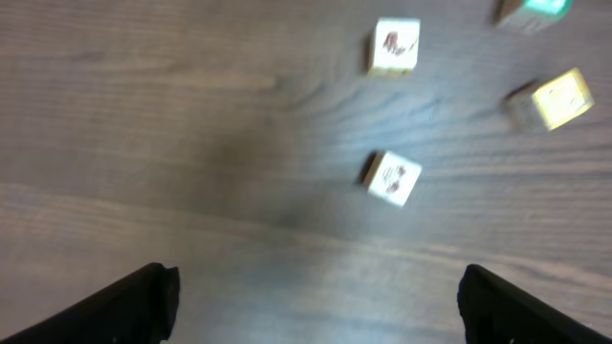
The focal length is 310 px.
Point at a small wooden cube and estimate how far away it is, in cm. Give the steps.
Location: (394, 172)
Edge pixels: (382, 197), (401, 157)
Apparent size = √((401 − 382)² + (197 − 157)²) = 44 px
Physical size ≈ 3.2 cm
Depth = focal length × physical size ÷ apparent size = 310 × 3.2 ÷ 44 = 22.5 cm
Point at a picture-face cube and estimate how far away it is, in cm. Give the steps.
Location: (556, 100)
Edge pixels: (541, 84), (561, 124)
Apparent size = √((561 − 541)² + (124 − 84)²) = 45 px
Physical size ≈ 3.2 cm
Depth = focal length × physical size ÷ apparent size = 310 × 3.2 ÷ 45 = 22.0 cm
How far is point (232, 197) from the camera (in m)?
0.260
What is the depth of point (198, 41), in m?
0.251
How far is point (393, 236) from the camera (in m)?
0.257
